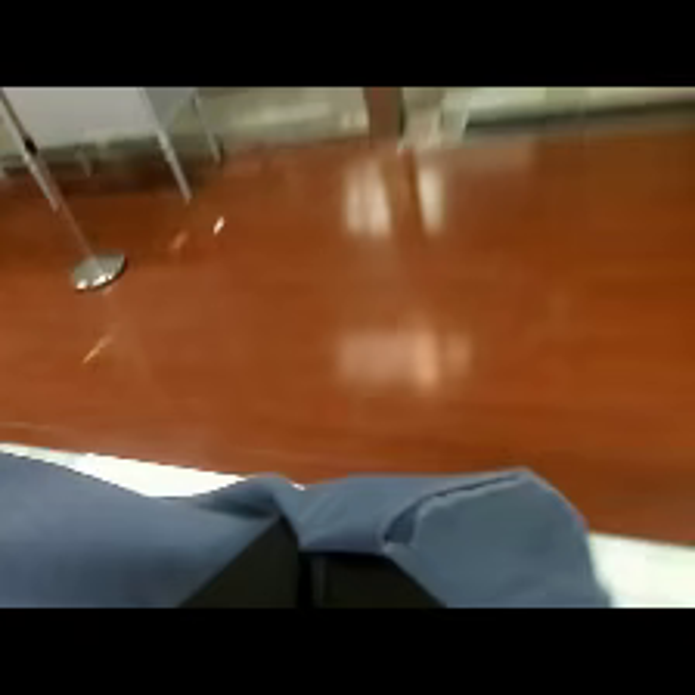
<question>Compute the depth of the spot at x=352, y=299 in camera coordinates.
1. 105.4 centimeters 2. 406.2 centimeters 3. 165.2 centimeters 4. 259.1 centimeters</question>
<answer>1</answer>
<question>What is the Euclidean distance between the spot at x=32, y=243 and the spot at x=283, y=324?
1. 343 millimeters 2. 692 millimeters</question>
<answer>2</answer>
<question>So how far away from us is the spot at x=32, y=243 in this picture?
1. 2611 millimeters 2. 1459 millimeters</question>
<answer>2</answer>
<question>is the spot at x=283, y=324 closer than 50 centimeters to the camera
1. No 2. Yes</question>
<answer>1</answer>
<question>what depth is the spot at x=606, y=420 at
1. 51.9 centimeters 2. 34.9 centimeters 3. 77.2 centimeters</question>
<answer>3</answer>
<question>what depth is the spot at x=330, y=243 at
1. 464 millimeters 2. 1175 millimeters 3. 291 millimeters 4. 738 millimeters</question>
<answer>2</answer>
